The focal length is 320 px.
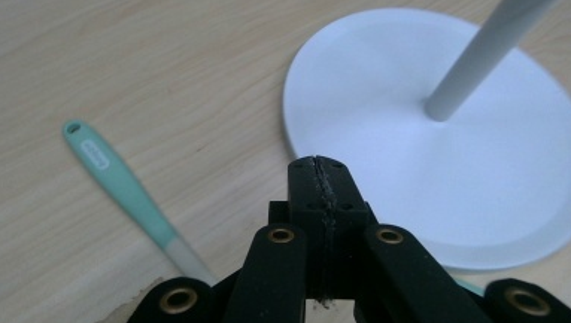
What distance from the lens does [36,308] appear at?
0.506 ft

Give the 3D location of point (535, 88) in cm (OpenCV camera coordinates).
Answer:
(18.4, -5.4, 23.6)

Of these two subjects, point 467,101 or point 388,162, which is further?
point 467,101

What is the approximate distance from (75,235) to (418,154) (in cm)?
20.2

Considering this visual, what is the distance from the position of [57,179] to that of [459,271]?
23.1 cm

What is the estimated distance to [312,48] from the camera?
0.780 ft

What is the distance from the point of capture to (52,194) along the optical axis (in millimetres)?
183

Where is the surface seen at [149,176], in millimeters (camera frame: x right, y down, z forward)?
(-81, 9, 192)

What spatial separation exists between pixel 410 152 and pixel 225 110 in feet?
0.40

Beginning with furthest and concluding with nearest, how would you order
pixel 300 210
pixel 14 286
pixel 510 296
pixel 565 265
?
pixel 565 265 > pixel 14 286 > pixel 300 210 > pixel 510 296

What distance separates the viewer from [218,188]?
19.1 centimetres

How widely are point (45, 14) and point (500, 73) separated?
352mm

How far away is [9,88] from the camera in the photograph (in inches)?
8.50

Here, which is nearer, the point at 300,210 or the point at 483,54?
the point at 300,210

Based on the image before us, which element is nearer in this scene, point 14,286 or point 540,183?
point 14,286

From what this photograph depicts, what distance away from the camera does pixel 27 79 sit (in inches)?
8.68

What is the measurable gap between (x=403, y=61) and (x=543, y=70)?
0.361 feet

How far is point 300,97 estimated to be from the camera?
0.21 meters

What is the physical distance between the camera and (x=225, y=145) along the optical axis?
0.674 feet

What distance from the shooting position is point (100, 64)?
23.1 cm

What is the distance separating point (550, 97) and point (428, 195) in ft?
0.45

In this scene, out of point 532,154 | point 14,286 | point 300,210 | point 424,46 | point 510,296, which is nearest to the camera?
point 510,296

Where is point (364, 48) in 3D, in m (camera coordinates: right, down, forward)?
(0.059, -0.085, 0.243)
